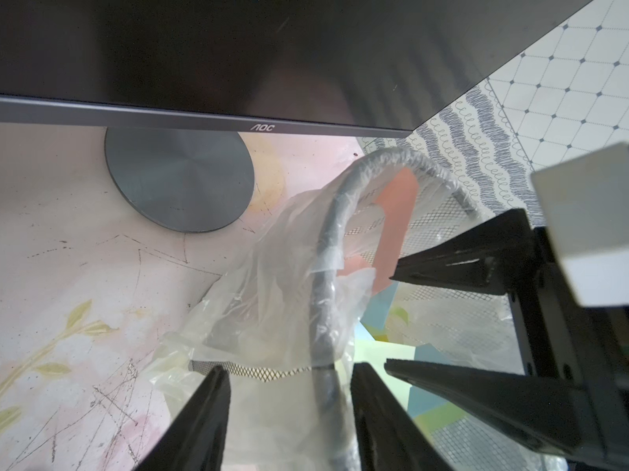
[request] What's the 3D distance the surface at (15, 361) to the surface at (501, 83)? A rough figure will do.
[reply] Approximately 79 cm
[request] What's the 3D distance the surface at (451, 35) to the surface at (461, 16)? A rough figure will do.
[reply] Approximately 2 cm
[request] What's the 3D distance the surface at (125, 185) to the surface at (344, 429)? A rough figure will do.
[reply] Approximately 33 cm
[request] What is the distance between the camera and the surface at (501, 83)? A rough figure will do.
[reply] Approximately 53 cm
